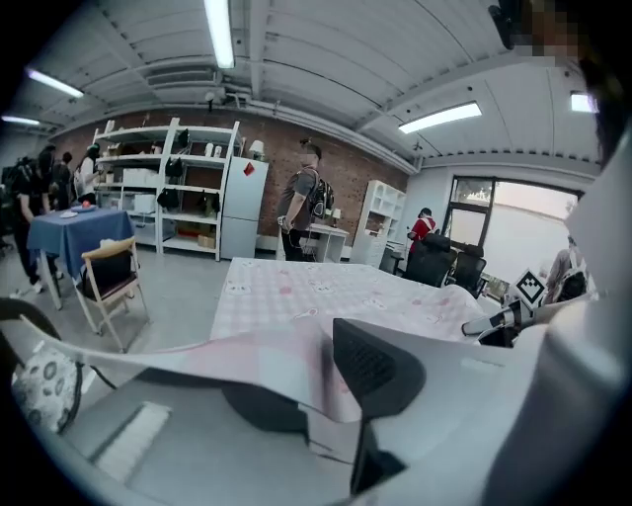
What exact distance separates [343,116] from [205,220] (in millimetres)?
2818

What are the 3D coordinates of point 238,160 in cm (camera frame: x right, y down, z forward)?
(-102.9, -119.0, 164.8)

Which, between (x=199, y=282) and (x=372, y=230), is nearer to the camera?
(x=199, y=282)

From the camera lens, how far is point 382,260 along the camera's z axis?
9.946 feet

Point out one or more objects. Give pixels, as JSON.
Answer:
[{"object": "cloth", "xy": [247, 355]}]

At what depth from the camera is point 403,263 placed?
10.792 ft

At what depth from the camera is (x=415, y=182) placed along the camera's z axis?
2.979 metres

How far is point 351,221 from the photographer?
120.81 inches

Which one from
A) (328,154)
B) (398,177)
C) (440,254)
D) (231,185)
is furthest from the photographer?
(398,177)

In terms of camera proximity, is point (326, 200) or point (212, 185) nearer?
point (326, 200)

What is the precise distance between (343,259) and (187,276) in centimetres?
287.6

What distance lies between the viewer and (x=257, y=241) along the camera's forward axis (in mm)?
2561

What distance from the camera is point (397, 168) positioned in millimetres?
2985

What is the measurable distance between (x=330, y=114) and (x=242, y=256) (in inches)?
113.26

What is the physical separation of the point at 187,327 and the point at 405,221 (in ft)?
13.487

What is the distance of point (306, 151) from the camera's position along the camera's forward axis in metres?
1.398

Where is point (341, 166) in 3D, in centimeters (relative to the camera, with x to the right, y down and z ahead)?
(47.0, -163.2, 262.6)

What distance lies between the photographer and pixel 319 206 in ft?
5.082
